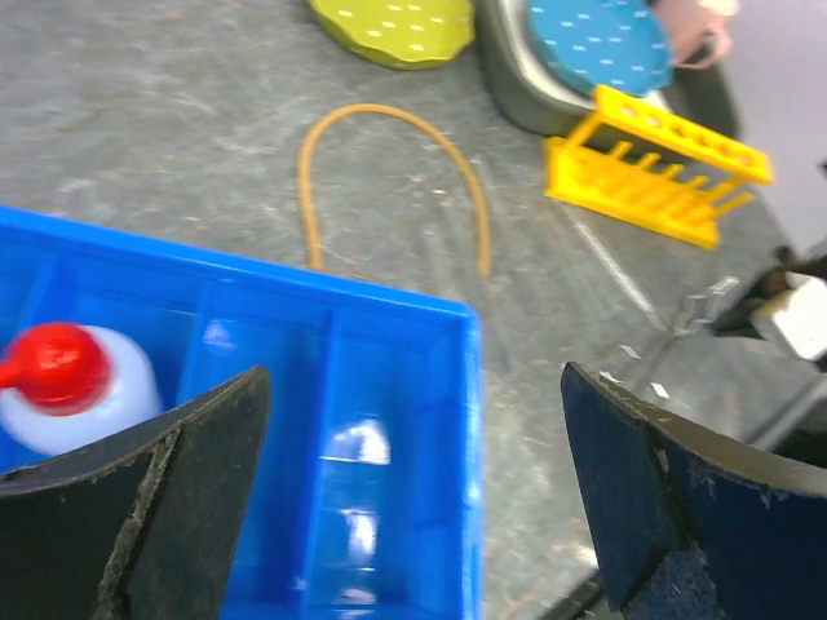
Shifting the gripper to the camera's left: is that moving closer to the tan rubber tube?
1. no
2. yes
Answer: 2
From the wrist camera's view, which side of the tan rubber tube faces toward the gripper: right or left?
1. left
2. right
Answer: 2
